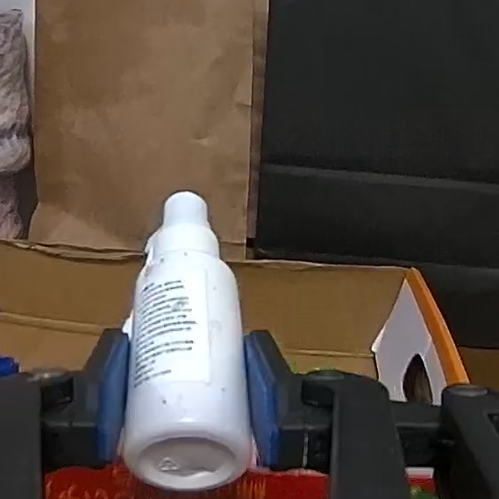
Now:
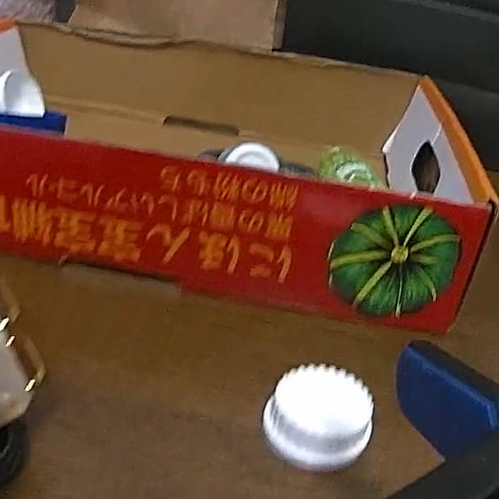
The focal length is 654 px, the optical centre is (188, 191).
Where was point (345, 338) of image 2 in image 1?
out of view
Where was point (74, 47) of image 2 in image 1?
[34, 264]
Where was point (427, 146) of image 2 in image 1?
[417, 360]
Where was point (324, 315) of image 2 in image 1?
out of view
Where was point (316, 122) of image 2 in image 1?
[297, 326]
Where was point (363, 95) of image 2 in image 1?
[346, 293]
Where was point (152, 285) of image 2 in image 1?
out of view
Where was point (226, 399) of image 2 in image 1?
out of view
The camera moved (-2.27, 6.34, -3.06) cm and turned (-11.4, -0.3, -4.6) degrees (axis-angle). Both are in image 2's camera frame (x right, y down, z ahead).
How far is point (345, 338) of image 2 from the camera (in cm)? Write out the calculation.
Match in image 1: out of view, so can't triangulate
Estimated depth ~ 28.8 cm
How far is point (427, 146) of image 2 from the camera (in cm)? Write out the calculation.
Match in image 1: (417, 360)
Lens distortion: too large to triangulate
Estimated depth ~ 39.4 cm
